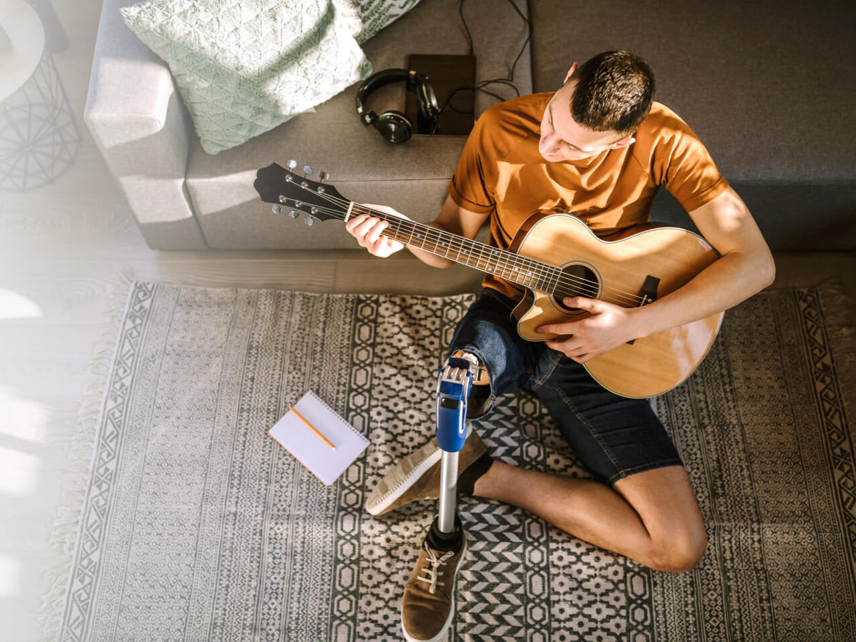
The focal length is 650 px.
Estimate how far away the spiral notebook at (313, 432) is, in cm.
181.3
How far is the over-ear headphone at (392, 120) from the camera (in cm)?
171.2
